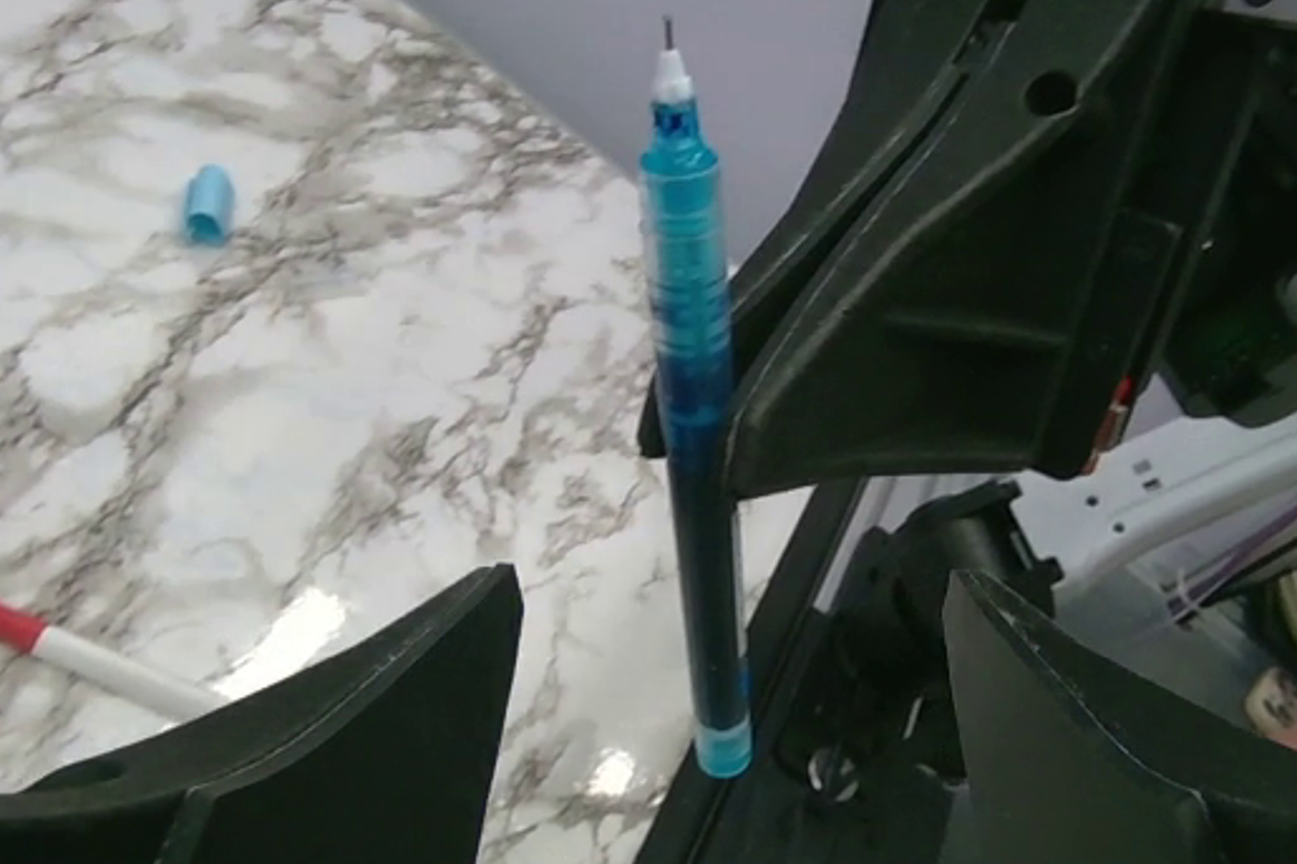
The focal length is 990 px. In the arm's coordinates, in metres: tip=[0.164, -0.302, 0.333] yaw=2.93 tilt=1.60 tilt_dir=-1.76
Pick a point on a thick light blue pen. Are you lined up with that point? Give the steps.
Thick light blue pen: pixel (686, 265)
Going straight down, the gripper lands at: (732, 592)
Offset right in the picture ≈ -0.032 m
Offset up in the picture ≈ 0.006 m
Picture right, in the arm's axes = (cos(yaw), sin(yaw)) = (cos(2.93), sin(2.93)) = (-0.978, 0.210)
Picture up, in the arm's axes = (-sin(yaw), cos(yaw)) = (-0.210, -0.978)
Move = offset right · picture right + offset up · picture up = -0.032 · (-0.978, 0.210) + 0.006 · (-0.210, -0.978) = (0.030, -0.013) m
New position = tip + move = (0.164, -0.302) + (0.030, -0.013) = (0.194, -0.315) m
Length of the move = √(0.030² + (-0.013)²) = 0.033 m
Lined up (within 0.02 m)? 0.033 ≥ 0.02, so no
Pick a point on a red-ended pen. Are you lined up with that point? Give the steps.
Red-ended pen: pixel (159, 693)
Going straight down, the gripper lands at: (732, 592)
Offset right in the picture ≈ -0.087 m
Offset up in the picture ≈ 0.103 m, ignoring height (the point only appears below the landing spot because of the viewpoint)
Picture right, in the arm's axes = (cos(yaw), sin(yaw)) = (cos(2.93), sin(2.93)) = (-0.978, 0.210)
Picture up, in the arm's axes = (-sin(yaw), cos(yaw)) = (-0.210, -0.978)
Move = offset right · picture right + offset up · picture up = -0.087 · (-0.978, 0.210) + 0.103 · (-0.210, -0.978) = (0.063, -0.119) m
New position = tip + move = (0.164, -0.302) + (0.063, -0.119) = (0.227, -0.421) m
Length of the move = √(0.063² + (-0.119)²) = 0.135 m
Lined up (within 0.02 m)? 0.135 ≥ 0.02, so no
